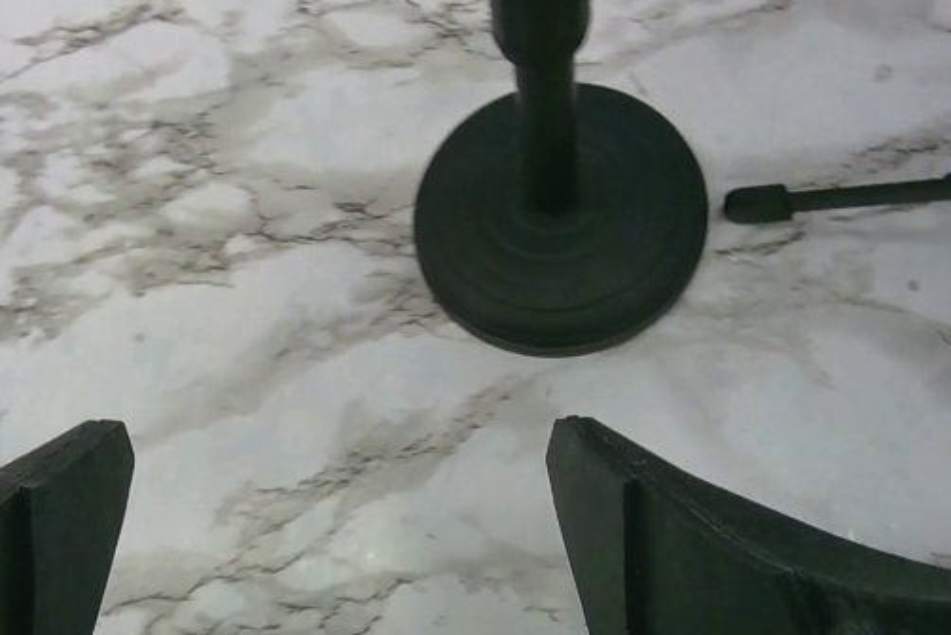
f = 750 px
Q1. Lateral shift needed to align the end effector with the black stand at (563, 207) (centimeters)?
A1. right 7.7

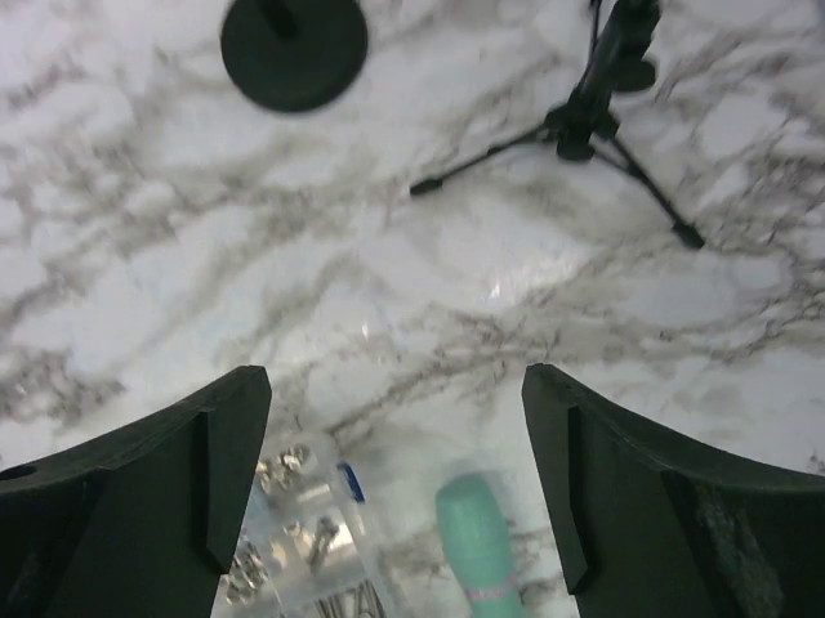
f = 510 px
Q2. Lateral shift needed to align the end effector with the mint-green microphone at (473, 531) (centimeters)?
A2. right 4.3

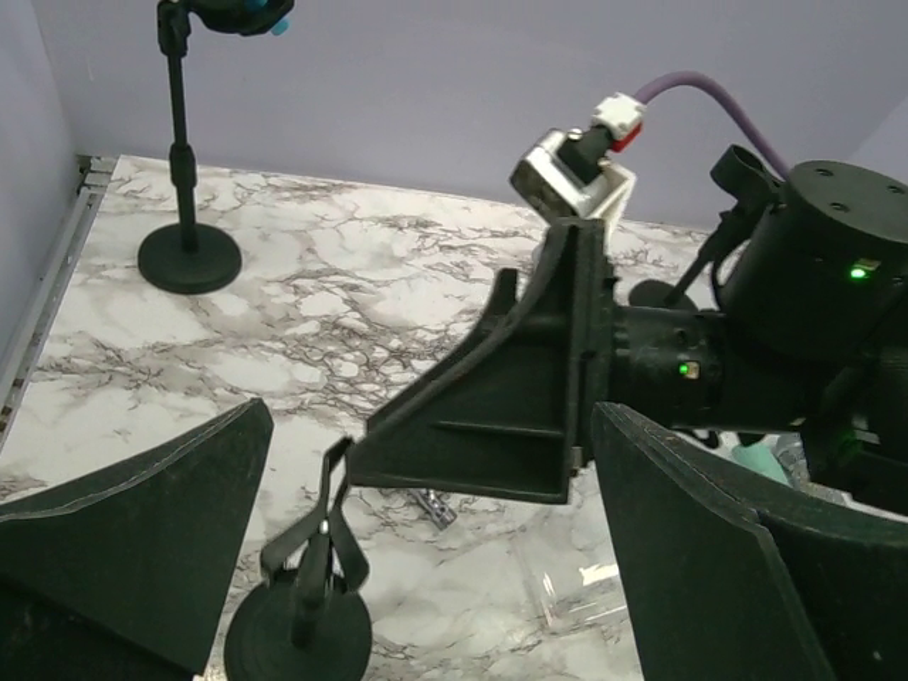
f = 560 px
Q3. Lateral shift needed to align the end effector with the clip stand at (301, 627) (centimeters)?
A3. left 10.4

